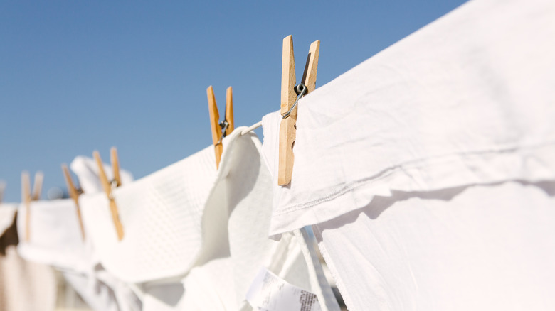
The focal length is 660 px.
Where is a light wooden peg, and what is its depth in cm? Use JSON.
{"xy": [289, 104], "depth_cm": 31.4}
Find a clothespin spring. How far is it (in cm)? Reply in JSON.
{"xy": [299, 92], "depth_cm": 31.3}
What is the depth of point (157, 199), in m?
0.469
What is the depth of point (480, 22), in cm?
23.3
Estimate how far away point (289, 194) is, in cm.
30.7
